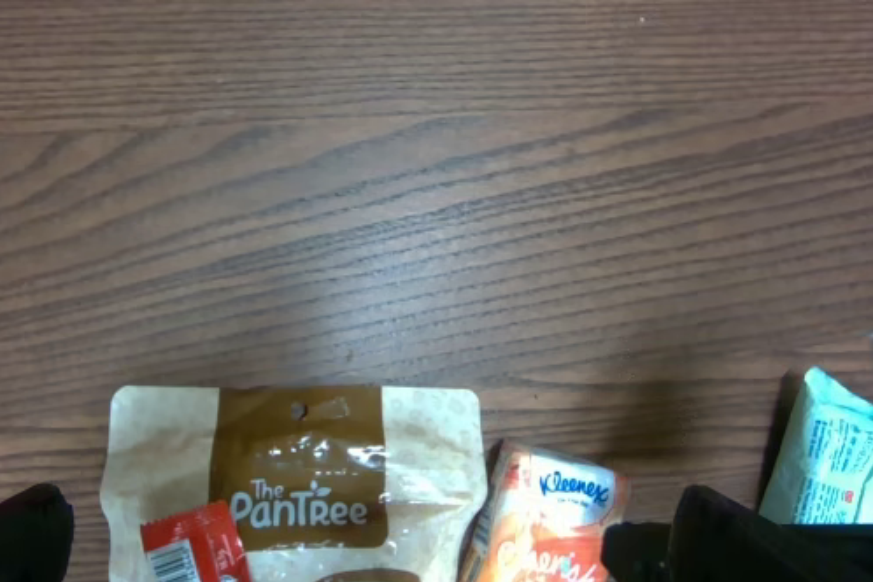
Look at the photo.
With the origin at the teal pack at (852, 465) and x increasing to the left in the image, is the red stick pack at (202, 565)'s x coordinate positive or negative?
positive
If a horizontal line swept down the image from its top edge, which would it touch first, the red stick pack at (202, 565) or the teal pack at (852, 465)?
the teal pack
